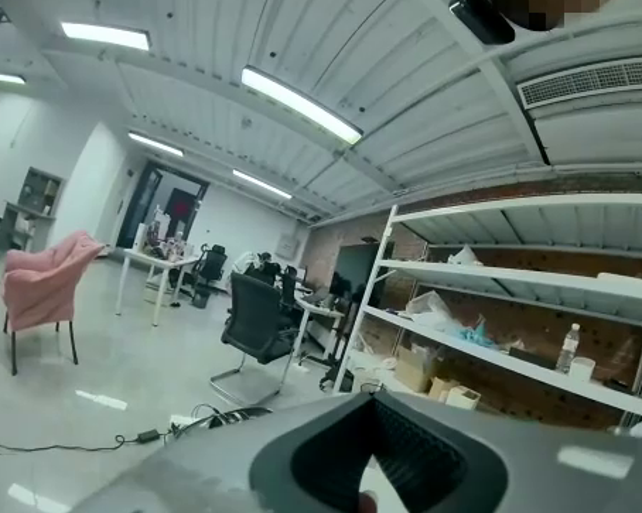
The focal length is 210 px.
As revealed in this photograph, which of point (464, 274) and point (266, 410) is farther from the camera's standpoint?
point (266, 410)

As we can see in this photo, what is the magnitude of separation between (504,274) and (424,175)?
2.02m

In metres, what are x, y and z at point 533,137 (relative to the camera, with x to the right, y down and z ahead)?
(1.480, -0.943, 0.998)

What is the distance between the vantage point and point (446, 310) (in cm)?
120.4

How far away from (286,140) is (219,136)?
125.6 centimetres

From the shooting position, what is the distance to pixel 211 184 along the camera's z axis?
4.60m

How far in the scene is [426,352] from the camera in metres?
1.03

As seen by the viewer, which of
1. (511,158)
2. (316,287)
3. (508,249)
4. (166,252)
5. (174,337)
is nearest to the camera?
(508,249)

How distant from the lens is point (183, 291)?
3.66 m

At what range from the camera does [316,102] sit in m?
1.59

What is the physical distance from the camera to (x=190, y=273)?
12.239 feet

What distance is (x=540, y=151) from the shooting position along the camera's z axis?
1.06m

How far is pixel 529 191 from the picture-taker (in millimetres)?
1216

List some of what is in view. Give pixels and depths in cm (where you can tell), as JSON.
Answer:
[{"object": "pink chair", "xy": [47, 277]}, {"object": "black office chair", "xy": [259, 321], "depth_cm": 151.5}]

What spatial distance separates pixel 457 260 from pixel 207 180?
5.03 m

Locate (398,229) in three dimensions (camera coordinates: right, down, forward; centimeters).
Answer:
(95.7, -35.4, 256.1)

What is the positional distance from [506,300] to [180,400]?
7.857ft

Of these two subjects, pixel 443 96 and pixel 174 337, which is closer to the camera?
pixel 443 96
